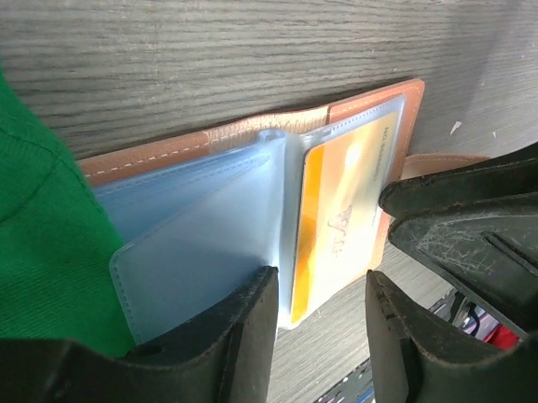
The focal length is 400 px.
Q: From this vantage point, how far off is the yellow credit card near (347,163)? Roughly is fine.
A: Around 15 centimetres.
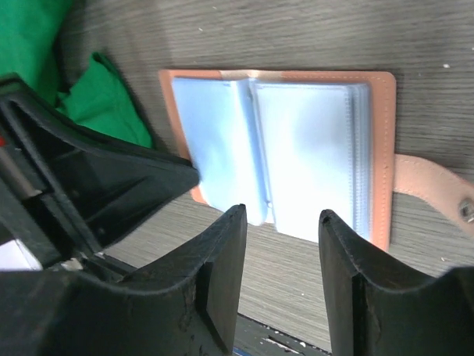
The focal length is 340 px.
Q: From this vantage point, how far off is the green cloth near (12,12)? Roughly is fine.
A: Around 22 centimetres.
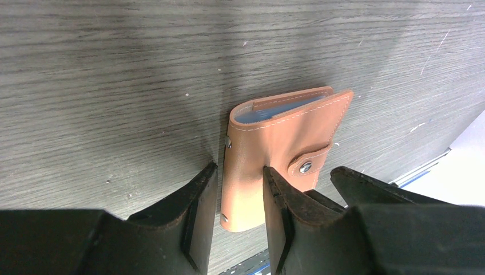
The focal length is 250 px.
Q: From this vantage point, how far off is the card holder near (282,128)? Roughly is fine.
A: Around 13 centimetres.
